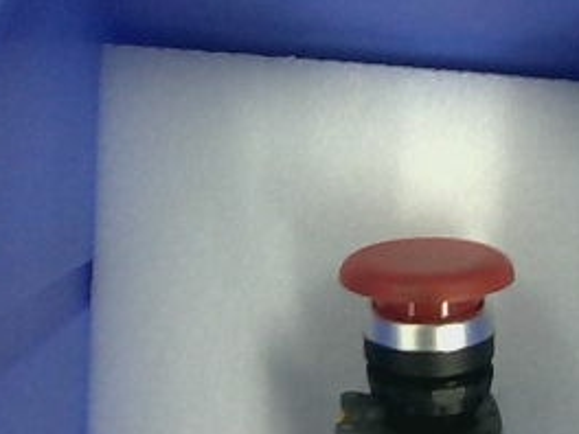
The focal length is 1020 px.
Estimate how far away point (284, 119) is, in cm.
24.4
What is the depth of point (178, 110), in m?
0.243
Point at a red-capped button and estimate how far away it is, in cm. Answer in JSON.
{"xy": [419, 279], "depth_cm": 21.4}
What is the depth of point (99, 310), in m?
0.247
